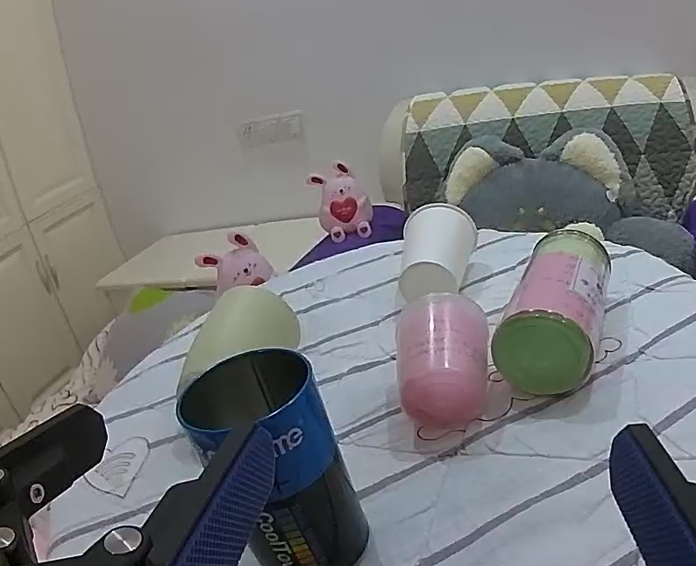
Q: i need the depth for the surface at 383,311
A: Around 49.3 cm
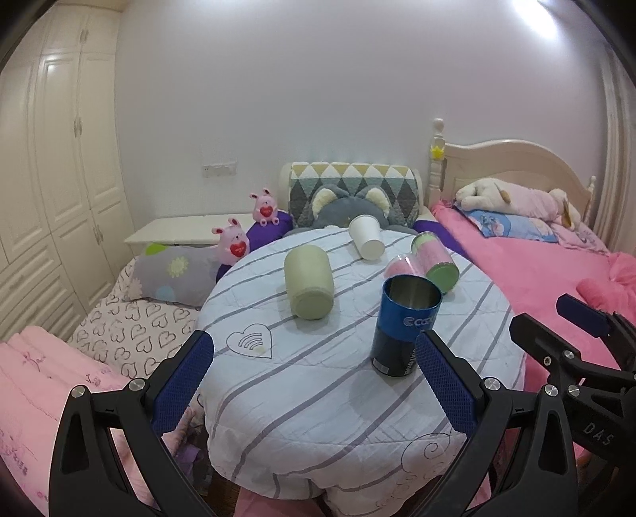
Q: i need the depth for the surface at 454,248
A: Around 84.4 cm
